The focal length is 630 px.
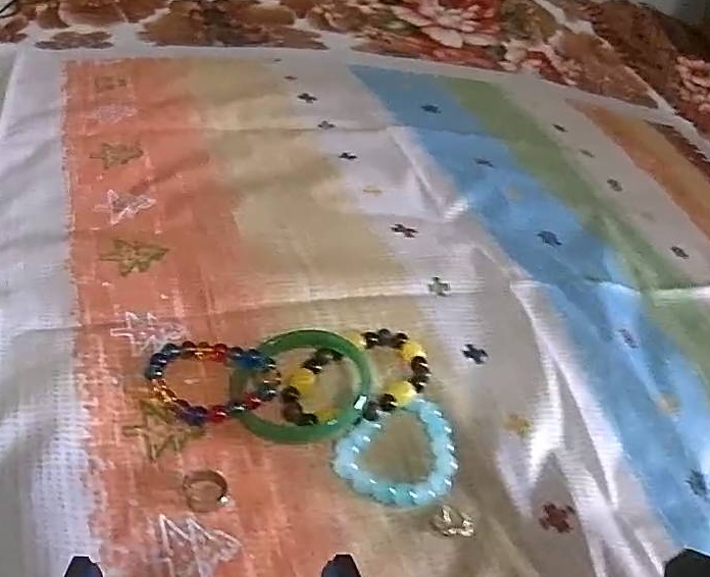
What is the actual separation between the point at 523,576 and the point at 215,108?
1.518 ft

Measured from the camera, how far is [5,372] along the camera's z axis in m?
0.29

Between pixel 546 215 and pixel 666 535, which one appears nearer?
pixel 666 535

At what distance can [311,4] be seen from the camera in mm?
827

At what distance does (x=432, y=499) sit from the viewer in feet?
0.97

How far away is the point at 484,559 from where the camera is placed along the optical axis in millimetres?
277

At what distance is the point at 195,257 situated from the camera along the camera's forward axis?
15.44 inches

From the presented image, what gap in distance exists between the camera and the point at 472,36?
89.4 cm

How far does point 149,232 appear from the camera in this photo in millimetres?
402

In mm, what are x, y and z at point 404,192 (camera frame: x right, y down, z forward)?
(42, -78, 505)

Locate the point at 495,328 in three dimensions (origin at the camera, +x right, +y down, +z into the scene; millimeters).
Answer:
(91, 23, 402)

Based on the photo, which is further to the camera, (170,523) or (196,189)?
(196,189)

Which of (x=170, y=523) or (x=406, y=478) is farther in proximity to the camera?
(x=406, y=478)

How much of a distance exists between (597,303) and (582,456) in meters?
0.15

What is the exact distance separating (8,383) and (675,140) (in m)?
0.97

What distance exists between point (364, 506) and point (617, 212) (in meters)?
0.46

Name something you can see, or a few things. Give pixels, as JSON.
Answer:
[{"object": "multicolour bead bracelet", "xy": [199, 383]}, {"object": "light blue bead bracelet", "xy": [396, 454]}, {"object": "yellow-and-dark bead bracelet", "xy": [393, 372]}, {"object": "green bangle", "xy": [306, 389]}, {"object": "ring", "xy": [205, 487]}]

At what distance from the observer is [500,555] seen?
28.1 cm
